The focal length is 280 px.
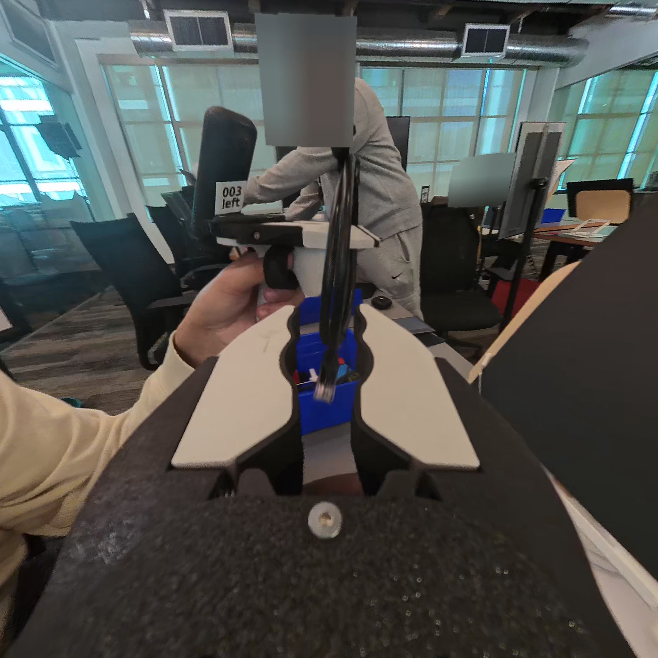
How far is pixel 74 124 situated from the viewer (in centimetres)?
375.8

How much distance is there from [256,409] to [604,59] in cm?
690.6

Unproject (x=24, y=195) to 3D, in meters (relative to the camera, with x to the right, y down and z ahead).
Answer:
(-4.023, -1.766, 3.651)

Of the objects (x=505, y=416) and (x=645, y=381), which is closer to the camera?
(x=645, y=381)

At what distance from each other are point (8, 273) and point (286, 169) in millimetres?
3960

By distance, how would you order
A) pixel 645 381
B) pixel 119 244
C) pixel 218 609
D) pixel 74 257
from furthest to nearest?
pixel 74 257 > pixel 119 244 > pixel 645 381 > pixel 218 609

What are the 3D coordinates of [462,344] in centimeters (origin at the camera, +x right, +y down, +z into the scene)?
(94.2, 10.8, 194.8)

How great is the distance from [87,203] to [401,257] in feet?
16.21

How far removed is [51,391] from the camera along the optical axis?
5.895ft

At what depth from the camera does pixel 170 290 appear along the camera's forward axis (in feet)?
4.68

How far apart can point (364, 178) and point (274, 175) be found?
0.34 meters

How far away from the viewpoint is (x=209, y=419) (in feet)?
0.23

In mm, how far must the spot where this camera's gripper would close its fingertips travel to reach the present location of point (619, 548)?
304

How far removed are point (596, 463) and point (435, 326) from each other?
4.126 feet

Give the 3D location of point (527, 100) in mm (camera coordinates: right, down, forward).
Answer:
(3593, -4139, 4995)

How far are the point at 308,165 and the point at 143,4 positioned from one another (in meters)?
4.28

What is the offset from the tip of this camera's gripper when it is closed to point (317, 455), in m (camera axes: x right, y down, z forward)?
(-0.018, 0.226, 0.328)

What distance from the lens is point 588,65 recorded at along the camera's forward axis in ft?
13.89

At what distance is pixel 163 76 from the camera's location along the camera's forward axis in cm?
400.3

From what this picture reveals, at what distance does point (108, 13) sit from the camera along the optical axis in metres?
3.30

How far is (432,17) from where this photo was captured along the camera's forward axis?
3722 mm

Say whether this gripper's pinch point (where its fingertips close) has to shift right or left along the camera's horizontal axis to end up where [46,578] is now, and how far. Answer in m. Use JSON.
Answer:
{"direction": "left", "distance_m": 0.387}

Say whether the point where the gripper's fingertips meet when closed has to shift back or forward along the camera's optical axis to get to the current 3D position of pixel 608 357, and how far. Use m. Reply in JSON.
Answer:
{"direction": "forward", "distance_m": 0.131}

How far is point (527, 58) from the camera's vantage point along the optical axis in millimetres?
4174

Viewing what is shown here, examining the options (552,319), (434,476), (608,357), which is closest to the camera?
(434,476)

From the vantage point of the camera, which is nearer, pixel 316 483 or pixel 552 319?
pixel 552 319

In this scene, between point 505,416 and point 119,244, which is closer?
point 505,416
